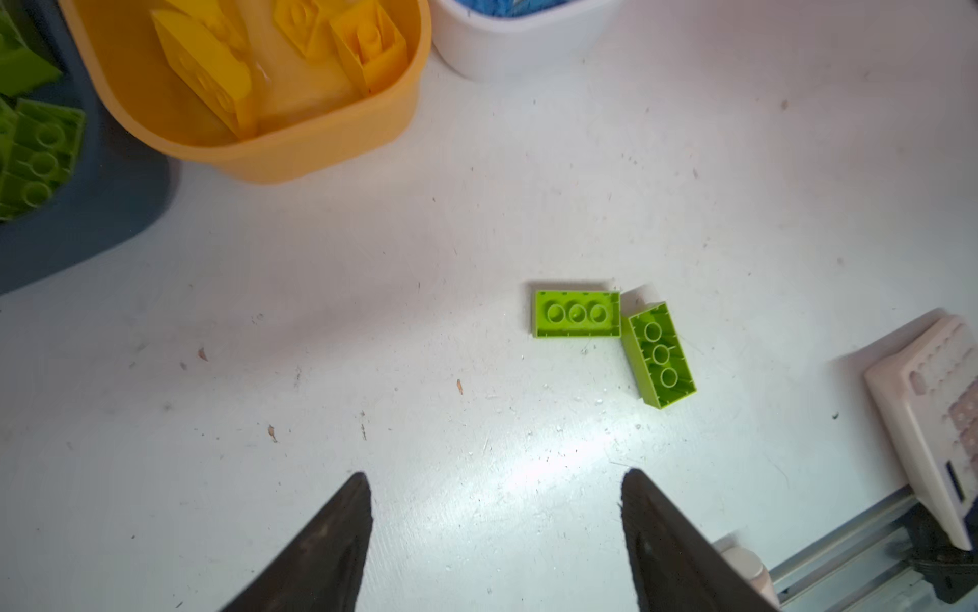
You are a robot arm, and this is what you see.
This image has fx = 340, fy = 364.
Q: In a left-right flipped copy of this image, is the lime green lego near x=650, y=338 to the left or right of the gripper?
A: left
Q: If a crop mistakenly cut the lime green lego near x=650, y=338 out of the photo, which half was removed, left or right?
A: right
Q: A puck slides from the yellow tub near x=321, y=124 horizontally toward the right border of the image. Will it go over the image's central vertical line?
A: yes
